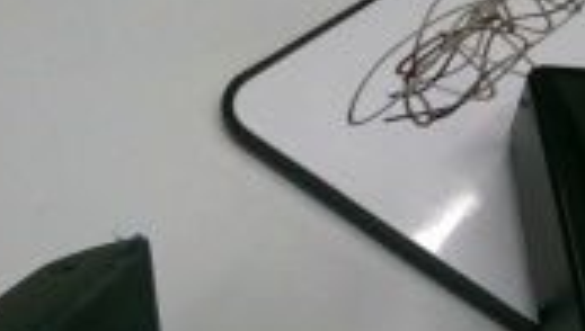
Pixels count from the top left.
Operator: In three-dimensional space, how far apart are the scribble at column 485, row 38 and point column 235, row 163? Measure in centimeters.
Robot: 9.7cm
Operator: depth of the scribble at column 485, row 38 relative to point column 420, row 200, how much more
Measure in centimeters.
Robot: 4.9cm
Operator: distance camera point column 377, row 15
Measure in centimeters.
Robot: 25.3cm
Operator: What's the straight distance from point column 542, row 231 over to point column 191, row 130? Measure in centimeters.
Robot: 10.5cm
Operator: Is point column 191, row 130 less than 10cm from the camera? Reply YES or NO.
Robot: NO
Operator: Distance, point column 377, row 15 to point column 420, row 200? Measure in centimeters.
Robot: 8.4cm
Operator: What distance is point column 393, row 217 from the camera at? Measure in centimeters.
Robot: 19.2cm
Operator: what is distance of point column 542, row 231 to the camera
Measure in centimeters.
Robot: 16.6cm
